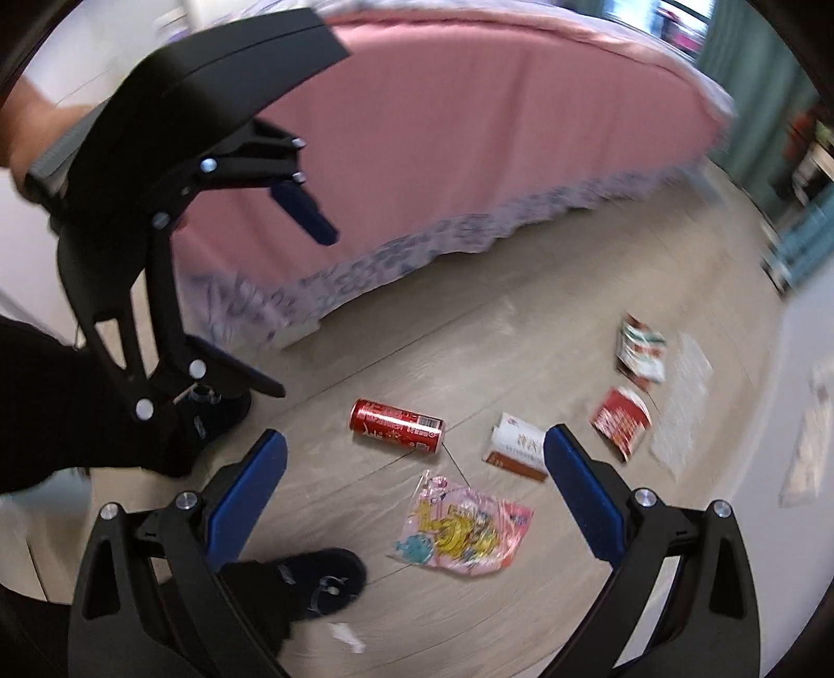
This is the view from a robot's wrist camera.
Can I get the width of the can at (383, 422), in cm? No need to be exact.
5cm.
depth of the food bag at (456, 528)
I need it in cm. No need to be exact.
44cm.
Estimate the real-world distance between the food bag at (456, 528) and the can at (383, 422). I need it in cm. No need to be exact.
20cm.
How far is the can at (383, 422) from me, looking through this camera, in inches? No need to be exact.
18in.
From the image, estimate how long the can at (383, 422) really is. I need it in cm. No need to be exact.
14cm.
